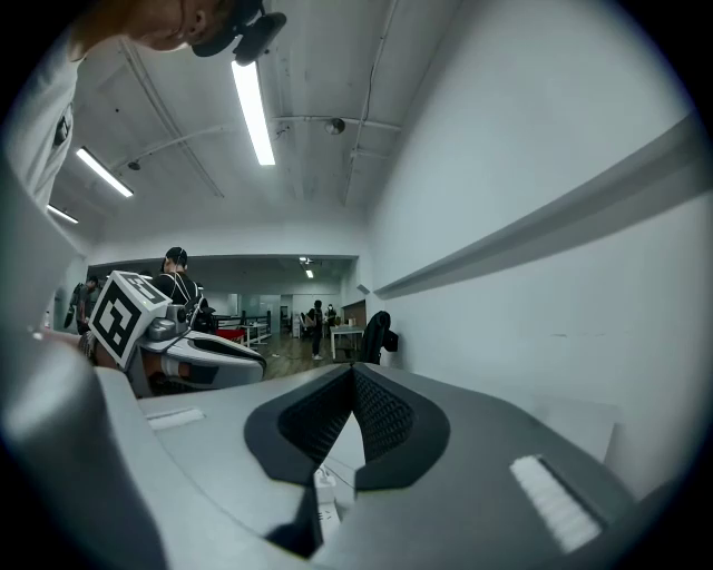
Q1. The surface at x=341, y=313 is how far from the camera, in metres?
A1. 5.668 m

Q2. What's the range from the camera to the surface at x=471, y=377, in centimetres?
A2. 91.1 cm

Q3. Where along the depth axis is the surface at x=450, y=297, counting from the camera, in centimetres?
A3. 121.4 cm

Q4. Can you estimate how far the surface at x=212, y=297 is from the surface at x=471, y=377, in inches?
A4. 283.6 in

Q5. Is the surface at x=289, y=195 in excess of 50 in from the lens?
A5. yes

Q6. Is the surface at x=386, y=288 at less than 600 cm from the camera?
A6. yes

